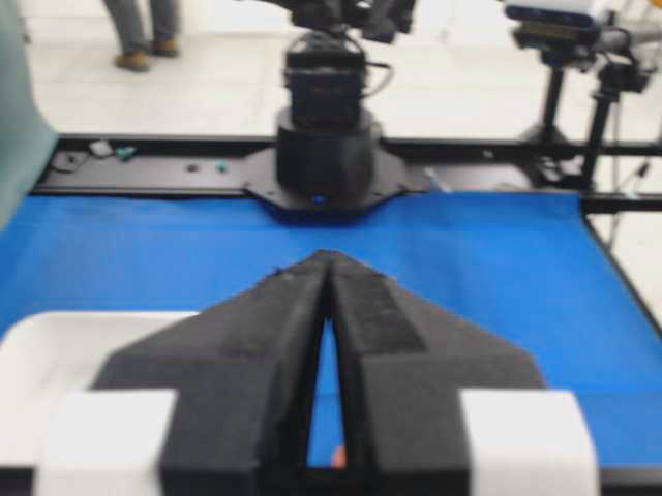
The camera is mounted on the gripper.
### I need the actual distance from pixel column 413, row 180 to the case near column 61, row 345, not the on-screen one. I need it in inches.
18.9 inches

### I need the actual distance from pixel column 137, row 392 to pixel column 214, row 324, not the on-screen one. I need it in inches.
1.0 inches

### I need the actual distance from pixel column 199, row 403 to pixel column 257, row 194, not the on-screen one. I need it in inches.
27.4 inches

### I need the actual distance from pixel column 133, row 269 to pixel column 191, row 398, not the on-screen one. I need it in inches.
24.2 inches

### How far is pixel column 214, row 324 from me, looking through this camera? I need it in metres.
0.105 metres

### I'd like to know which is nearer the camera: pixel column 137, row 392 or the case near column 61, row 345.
pixel column 137, row 392

